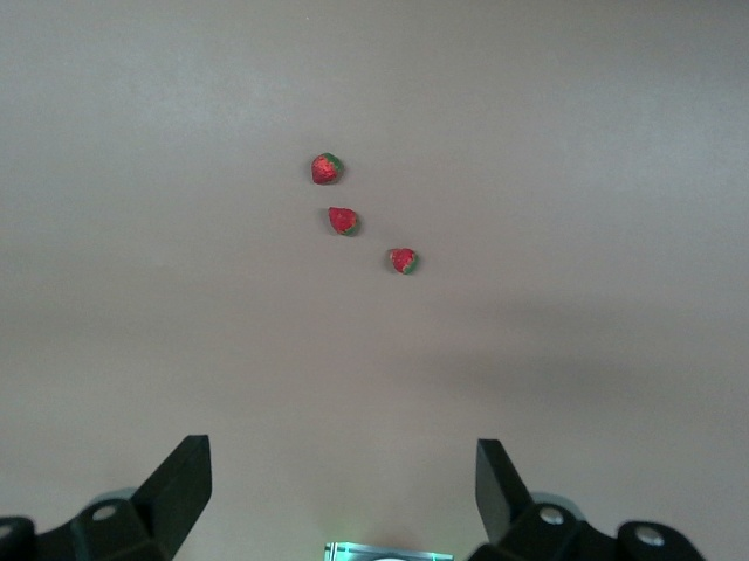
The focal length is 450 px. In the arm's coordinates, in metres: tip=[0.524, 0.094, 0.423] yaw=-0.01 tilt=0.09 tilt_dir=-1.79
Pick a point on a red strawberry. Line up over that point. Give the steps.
Red strawberry: pixel (344, 221)
Spot straight below the gripper: (371, 260)
Error right in the picture ≈ -0.032 m
Error up in the picture ≈ 0.052 m
Picture right, in the arm's axes = (cos(yaw), sin(yaw)) = (cos(-0.01), sin(-0.01)) = (1.000, -0.010)
Picture up, in the arm's axes = (-sin(yaw), cos(yaw)) = (0.010, 1.000)
Move = error right × picture right + error up × picture up = -0.032 × (1.000, -0.010) + 0.052 × (0.010, 1.000) = (-0.031, 0.052) m
New position = tip + move = (0.524, 0.094) + (-0.031, 0.052) = (0.493, 0.146) m
Distance to move = √((-0.031)² + 0.052²) = 0.061 m
Lined up already (within 0.02 m)? 0.061 ≥ 0.02, so no
